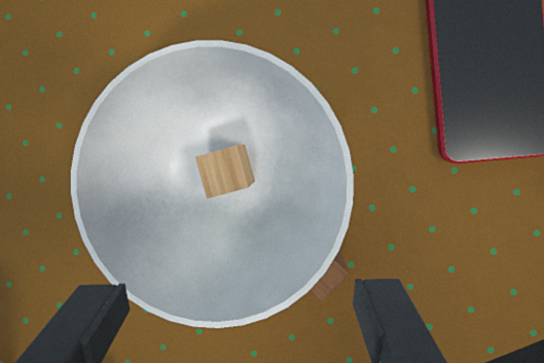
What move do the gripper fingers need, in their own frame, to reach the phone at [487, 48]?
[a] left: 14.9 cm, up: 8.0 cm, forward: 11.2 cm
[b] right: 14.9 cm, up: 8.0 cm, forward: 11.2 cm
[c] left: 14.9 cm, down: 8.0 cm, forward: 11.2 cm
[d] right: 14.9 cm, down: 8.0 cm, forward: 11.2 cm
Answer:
b
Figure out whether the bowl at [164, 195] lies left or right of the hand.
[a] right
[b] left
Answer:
b
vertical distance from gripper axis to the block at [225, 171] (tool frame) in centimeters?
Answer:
Up: 0.9 cm
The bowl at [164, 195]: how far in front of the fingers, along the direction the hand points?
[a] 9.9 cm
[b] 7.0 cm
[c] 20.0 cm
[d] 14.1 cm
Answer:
a
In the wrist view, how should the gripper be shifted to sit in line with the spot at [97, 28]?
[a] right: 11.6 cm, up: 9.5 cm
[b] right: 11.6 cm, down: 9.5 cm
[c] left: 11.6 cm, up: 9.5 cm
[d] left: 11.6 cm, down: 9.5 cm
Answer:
c
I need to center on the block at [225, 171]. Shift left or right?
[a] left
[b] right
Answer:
a
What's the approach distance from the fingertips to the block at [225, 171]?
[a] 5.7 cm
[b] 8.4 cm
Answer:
b
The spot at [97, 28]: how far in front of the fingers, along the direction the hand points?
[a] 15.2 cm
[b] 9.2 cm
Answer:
a
